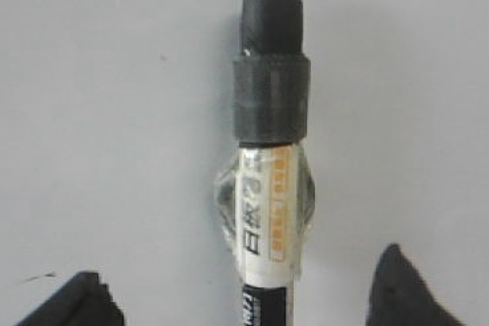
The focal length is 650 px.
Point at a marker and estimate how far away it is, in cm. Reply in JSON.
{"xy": [265, 192], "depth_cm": 17.4}
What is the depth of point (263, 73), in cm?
16.5
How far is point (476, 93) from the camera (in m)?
0.194
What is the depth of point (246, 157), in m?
0.174
